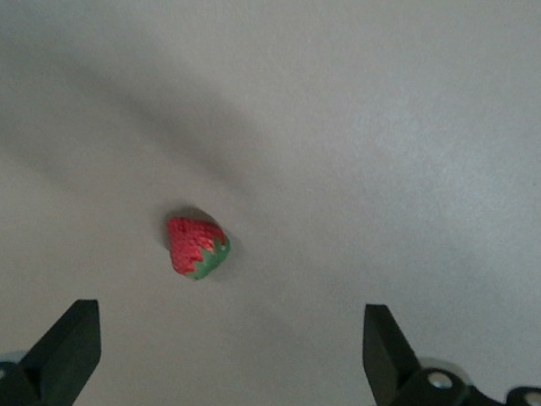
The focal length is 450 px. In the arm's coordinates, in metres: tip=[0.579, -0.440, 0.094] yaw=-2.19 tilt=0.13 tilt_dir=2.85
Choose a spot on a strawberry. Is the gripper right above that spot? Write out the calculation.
Strawberry: at (199, 244)
Going straight down, the gripper lands at: (235, 232)
Gap right in the picture ≈ -0.019 m
Gap up in the picture ≈ 0.004 m
Picture right, in the arm's axes = (cos(yaw), sin(yaw)) = (cos(-2.19), sin(-2.19)) = (-0.580, -0.814)
Picture up, in the arm's axes = (-sin(yaw), cos(yaw)) = (0.814, -0.580)
Move = gap right × picture right + gap up × picture up = -0.019 × (-0.580, -0.814) + 0.004 × (0.814, -0.580) = (0.014, 0.013) m
Goal = tip + move = (0.579, -0.440) + (0.014, 0.013) = (0.593, -0.427) m
Length of the move = √(0.014² + 0.013²) = 0.019 m
Lined up (within 0.02 m)? 0.019 < 0.02, so yes
